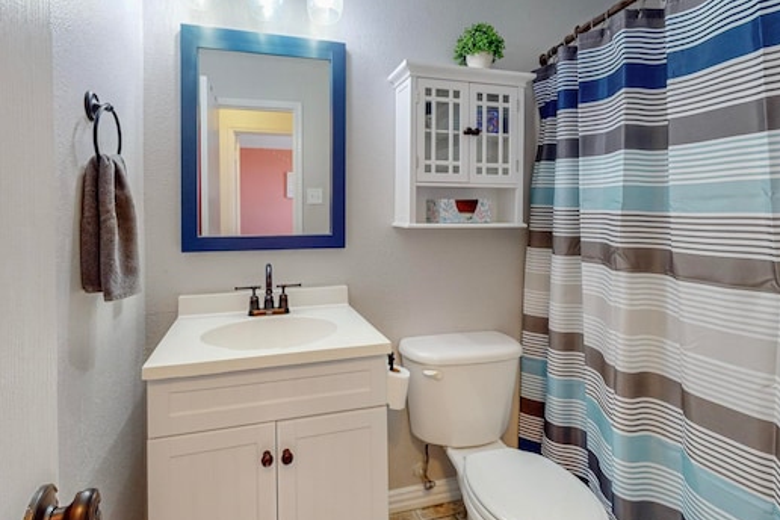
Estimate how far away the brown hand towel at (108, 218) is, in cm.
90.5
